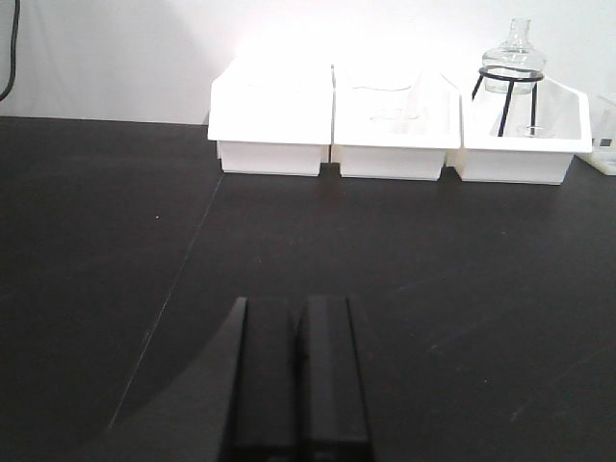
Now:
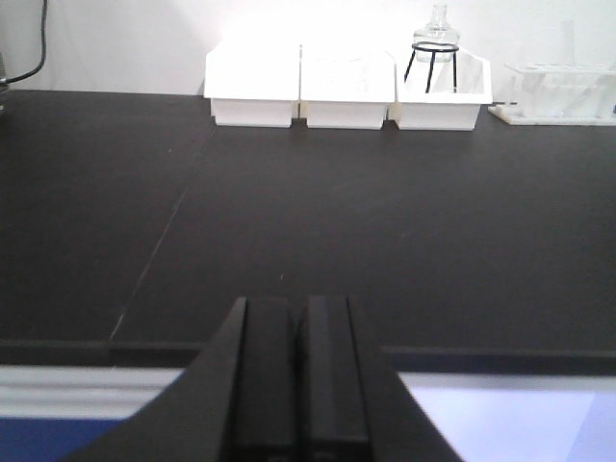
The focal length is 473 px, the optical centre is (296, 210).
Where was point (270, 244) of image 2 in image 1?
hidden
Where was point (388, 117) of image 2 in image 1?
[446, 164]
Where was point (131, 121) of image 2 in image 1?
[115, 166]
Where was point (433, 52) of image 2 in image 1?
[510, 81]
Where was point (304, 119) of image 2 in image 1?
[337, 165]
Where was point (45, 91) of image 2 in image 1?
[21, 119]
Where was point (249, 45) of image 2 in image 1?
[268, 65]
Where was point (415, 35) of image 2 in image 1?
[484, 57]
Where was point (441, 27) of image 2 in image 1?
[521, 48]
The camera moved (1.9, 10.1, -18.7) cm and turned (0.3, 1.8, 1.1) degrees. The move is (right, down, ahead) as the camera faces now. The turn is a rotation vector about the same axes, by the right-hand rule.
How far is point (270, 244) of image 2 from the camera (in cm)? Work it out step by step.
Same point in image 1: hidden, so can't triangulate
Depth by eye ~ 47.0 cm
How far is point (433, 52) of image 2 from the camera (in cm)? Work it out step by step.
Same point in image 1: (510, 81)
Lens distortion: small
Without the rotation = (510, 81) rotated by (-0.3, -1.8, -1.1) degrees = (490, 81)
Disparity in x = 490 - 433 = 57 px
Pixels from centre = 490 - 296 = 194 px
Depth = (focal length * move right - pixels from centre * move ahead) / disparity = (473 * 1.9 - 194 * (-18.7)) / 57 = (898.7 - (-3627.8)) / 57 = 4526.5 / 57 = 79.4 cm
